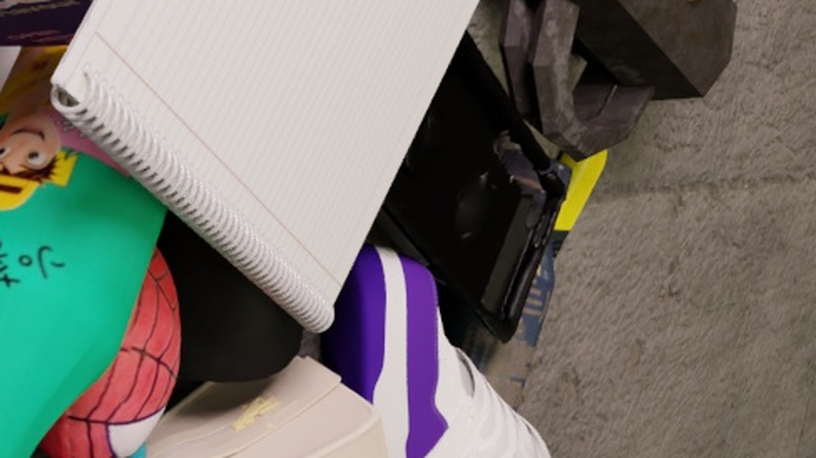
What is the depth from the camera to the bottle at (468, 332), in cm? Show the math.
Opposite edges: (562, 156), (492, 386)
Physical span across the line of sight ≈ 13.1 cm
Apparent span = √((562 − 492)² + (386 − 156)²) = 240 px
Focal length ≈ 1530 px
Depth = focal length × physical span / apparent span = 1530 × 13.1 / 240 = 83.5 cm
